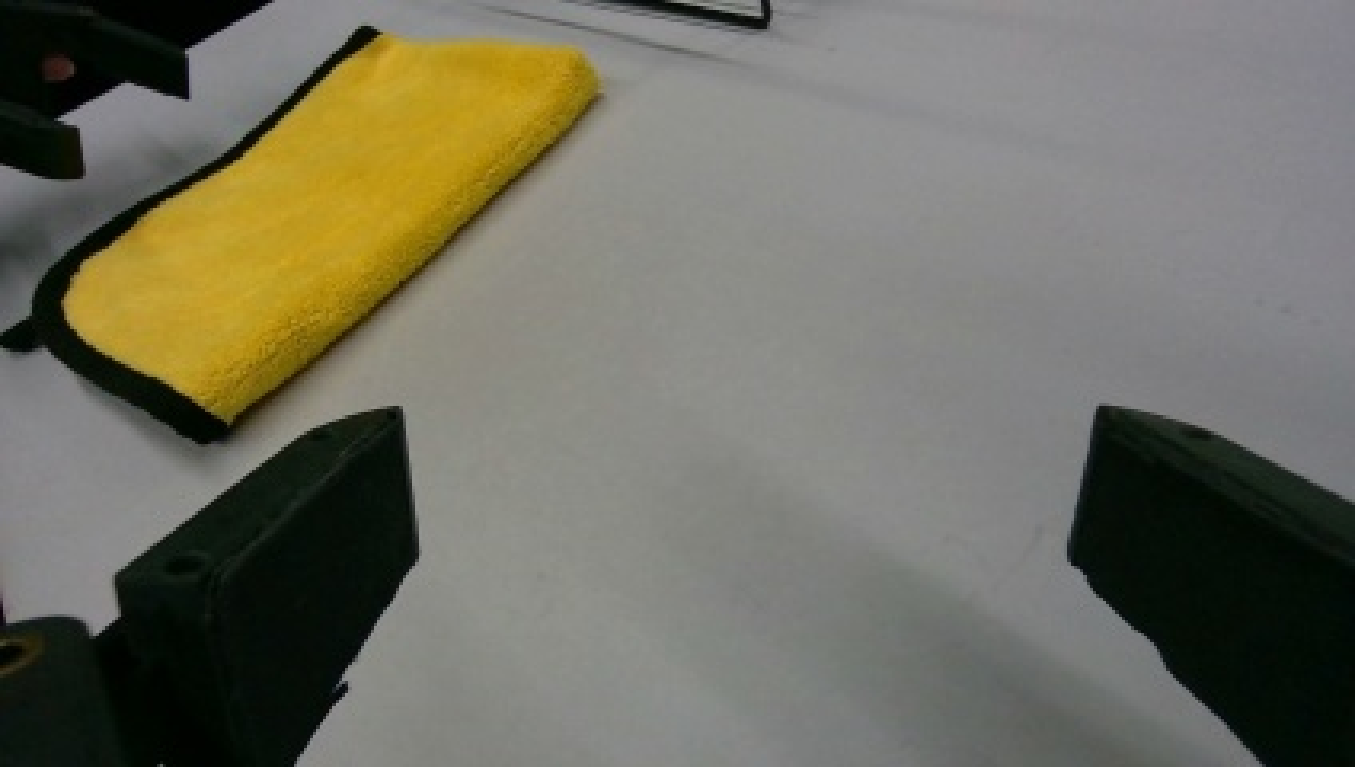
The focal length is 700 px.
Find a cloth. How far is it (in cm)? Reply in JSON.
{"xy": [317, 225], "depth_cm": 26.0}
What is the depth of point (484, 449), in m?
0.19
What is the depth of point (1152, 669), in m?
0.12
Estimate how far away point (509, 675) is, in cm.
14.8
